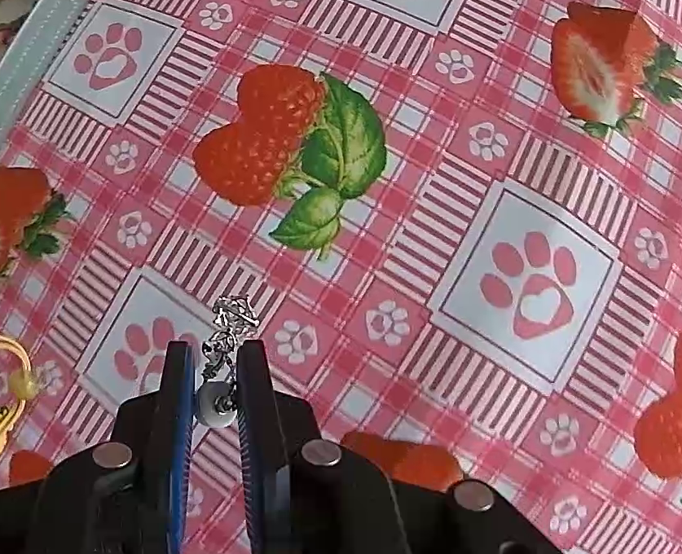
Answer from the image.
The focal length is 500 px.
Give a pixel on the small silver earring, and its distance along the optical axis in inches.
<228, 327>, 5.0 in
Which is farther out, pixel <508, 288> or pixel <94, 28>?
pixel <94, 28>
